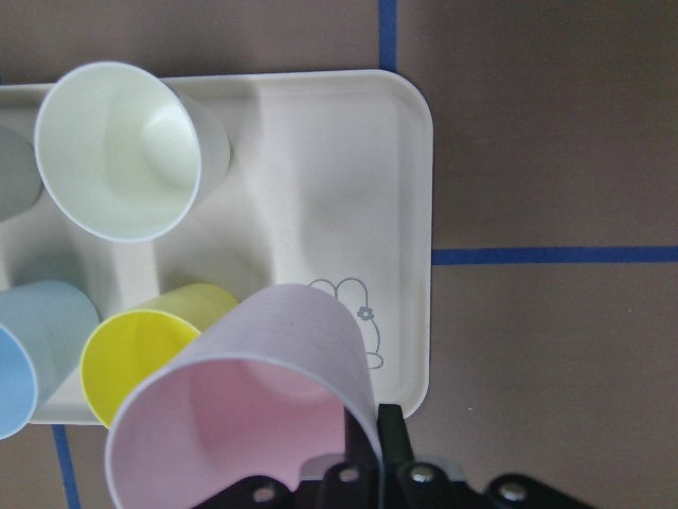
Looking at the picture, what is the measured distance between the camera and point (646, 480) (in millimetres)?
339

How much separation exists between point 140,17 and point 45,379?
0.206m

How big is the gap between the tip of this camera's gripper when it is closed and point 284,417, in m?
0.053

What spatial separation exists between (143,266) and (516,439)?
0.902 ft

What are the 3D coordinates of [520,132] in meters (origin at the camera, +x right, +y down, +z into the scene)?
(0.104, -0.073, 0.286)

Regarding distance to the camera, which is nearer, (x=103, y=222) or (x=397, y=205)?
(x=103, y=222)

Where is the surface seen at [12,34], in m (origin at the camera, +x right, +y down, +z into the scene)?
(-0.194, -0.131, 0.287)

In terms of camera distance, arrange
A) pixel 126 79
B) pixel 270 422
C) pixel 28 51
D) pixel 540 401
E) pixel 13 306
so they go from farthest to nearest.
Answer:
pixel 540 401 > pixel 28 51 > pixel 13 306 > pixel 126 79 > pixel 270 422

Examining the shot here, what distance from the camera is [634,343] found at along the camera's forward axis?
315mm

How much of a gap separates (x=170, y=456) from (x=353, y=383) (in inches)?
2.60

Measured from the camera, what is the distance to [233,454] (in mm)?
177

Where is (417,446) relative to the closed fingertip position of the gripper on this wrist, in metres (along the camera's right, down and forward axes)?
(0.041, 0.075, 0.182)

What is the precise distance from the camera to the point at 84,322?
0.303 meters

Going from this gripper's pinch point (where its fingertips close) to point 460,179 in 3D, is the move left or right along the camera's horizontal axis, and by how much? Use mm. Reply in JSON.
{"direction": "right", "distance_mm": 59}

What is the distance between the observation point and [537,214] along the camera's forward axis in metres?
0.298

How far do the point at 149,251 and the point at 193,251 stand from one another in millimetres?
28

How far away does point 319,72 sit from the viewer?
27.8 cm

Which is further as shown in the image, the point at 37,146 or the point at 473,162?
the point at 473,162

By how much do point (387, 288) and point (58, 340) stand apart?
192 millimetres

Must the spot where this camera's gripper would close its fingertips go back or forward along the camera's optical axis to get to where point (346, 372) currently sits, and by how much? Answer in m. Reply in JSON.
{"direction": "back", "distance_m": 0.019}

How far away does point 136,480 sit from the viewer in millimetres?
139

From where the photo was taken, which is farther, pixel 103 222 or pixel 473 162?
pixel 473 162

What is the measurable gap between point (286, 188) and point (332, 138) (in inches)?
1.60

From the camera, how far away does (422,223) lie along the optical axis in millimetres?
299

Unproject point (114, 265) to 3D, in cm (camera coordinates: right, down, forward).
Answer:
(-14.6, 0.6, 31.6)

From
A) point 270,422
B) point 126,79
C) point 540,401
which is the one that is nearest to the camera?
point 270,422

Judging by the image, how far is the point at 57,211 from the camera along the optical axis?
0.308 m
